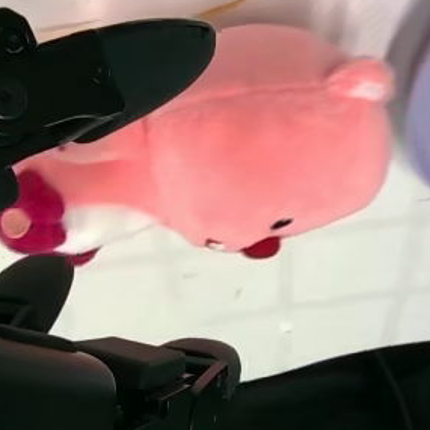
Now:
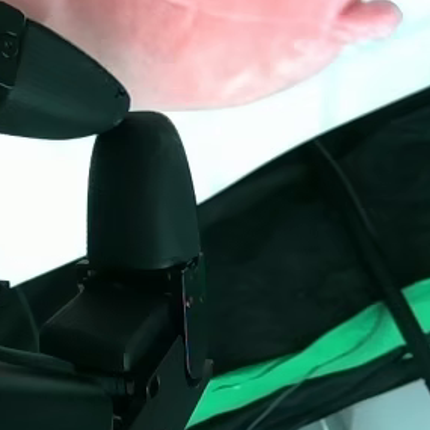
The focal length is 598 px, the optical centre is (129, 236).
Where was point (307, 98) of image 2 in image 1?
[375, 315]
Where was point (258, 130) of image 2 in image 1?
[330, 329]
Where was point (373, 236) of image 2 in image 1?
out of view
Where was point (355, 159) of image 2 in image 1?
[414, 383]
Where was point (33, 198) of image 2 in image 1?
[138, 330]
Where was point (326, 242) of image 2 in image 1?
out of view
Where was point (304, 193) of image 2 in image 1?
[360, 402]
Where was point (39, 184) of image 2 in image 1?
[147, 321]
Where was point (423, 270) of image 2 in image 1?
out of view
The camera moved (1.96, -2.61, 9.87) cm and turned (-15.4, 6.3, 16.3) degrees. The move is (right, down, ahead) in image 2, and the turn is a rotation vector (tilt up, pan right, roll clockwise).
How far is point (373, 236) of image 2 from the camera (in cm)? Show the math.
Match in image 1: out of view, so can't triangulate
Depth by eye ≈ 68.2 cm
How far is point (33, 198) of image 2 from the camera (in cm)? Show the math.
Match in image 1: (138, 330)
Lens distortion: small
With the camera's turn undone = (138, 330) rotated by (15.4, -6.3, -16.3) degrees = (76, 173)
Parallax in x = 76 - 33 = 43 px
Pixels from centre = 76 - 129 = -53 px
Depth = (focal length · move right - pixels from centre · move ahead) / parallax = (598 · 1.96 - (-53) · 9.87) / 43 = (1172.08 - (-523.11)) / 43 = 1695.19 / 43 = 39.4 cm
